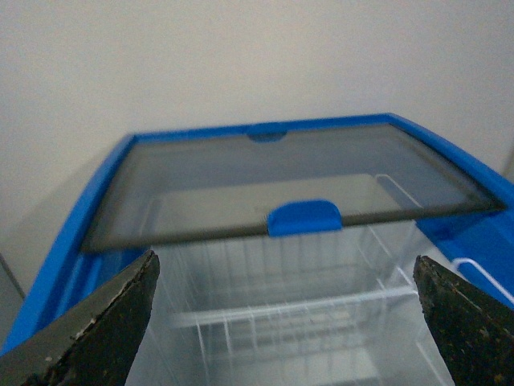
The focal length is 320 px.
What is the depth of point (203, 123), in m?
0.608
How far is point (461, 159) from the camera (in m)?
0.434
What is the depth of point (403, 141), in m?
0.532
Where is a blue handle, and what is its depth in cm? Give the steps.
Position in the image: (303, 217)
Endpoints: (267, 221), (340, 213)
Size in pixels = √((340 - 267)² + (221 - 213)²) = 73 px
True size ≈ 7.7 cm
Depth = focal length × true size / size in pixels = 320 × 7.7 / 73 = 33.8 cm
